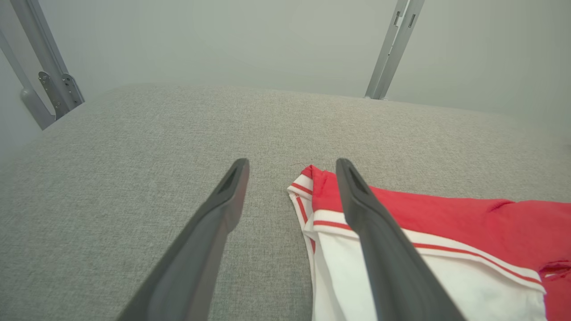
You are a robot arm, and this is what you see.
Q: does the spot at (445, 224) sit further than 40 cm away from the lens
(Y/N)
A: N.
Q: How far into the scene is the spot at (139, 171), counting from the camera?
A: 21.3 cm.
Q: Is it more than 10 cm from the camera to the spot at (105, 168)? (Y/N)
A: Y.
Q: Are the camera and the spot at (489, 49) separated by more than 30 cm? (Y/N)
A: Y.
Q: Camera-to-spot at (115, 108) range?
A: 30.9 cm.
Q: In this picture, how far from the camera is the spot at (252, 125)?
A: 29.0 cm.
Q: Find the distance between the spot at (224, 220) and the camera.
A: 7.6 cm.
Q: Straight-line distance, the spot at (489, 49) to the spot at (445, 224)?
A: 82.4 cm.
